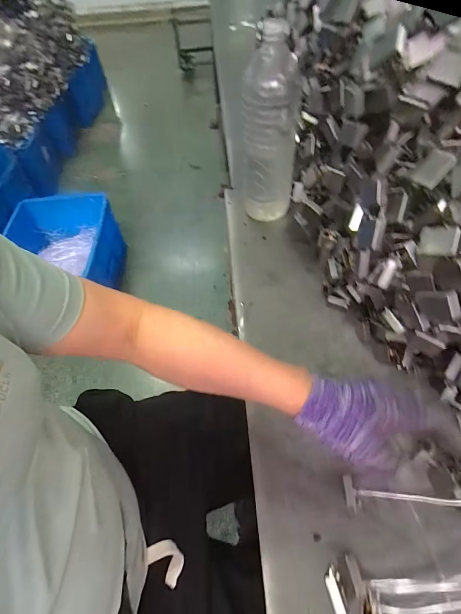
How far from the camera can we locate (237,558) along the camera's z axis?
43.5 cm

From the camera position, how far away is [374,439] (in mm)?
268

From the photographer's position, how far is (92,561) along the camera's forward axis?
0.254 m

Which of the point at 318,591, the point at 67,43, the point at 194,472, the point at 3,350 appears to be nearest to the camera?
the point at 3,350

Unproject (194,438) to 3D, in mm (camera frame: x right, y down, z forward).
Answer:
(-58, 213, 498)

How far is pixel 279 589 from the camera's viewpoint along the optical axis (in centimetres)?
33.7

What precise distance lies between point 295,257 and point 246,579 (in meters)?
0.511

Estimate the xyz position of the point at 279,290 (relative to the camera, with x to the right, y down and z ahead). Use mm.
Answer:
(90, -31, 571)

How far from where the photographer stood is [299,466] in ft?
1.322

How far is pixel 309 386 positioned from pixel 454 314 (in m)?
0.152

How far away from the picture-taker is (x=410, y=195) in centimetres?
33.0

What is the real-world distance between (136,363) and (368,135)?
41.0 centimetres

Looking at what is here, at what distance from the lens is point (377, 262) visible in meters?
0.376

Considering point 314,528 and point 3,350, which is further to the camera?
point 314,528

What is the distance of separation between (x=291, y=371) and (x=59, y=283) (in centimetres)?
23.6

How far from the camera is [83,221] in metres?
1.584

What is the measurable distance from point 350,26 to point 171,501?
70.4cm

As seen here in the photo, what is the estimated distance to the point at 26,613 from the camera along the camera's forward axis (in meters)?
0.201

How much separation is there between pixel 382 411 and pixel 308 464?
0.176 metres

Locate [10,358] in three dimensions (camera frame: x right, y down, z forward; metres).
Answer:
(-0.156, 0.036, 0.218)

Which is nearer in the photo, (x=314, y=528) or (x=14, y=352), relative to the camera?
(x=14, y=352)

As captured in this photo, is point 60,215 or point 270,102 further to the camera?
point 60,215

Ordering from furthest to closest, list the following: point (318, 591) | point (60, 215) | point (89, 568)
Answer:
point (60, 215), point (318, 591), point (89, 568)
